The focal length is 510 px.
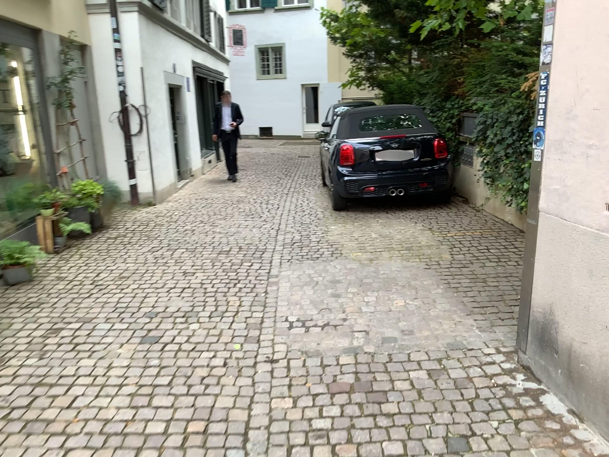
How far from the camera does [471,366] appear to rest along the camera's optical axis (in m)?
2.79

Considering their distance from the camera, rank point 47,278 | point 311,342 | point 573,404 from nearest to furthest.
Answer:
point 573,404 → point 311,342 → point 47,278

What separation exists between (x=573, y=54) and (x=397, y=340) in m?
1.83

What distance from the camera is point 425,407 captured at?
246 centimetres

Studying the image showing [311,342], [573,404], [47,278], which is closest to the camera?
[573,404]

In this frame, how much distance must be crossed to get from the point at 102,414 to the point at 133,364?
0.51 meters

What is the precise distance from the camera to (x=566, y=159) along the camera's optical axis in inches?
90.7

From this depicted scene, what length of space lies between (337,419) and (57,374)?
1.62 m

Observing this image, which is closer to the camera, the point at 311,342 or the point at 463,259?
the point at 311,342

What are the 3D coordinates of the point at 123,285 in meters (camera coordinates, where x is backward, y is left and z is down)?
(-4.27, 1.49, 0.48)

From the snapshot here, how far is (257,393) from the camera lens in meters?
2.66

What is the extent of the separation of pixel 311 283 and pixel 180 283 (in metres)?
1.12

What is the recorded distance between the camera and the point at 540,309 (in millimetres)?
2584

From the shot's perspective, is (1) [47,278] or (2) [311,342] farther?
(1) [47,278]

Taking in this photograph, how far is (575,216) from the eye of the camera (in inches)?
88.0

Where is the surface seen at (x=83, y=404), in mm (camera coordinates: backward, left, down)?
(-2561, 1095, 891)

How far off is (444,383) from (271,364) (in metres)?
0.97

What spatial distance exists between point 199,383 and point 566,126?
7.35 feet

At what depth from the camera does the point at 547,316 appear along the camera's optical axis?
252 cm

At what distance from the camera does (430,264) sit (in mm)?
4570

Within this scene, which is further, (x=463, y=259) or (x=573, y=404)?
(x=463, y=259)

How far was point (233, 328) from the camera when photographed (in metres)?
3.44

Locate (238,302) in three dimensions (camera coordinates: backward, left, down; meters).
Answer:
(-3.89, 0.47, 0.57)
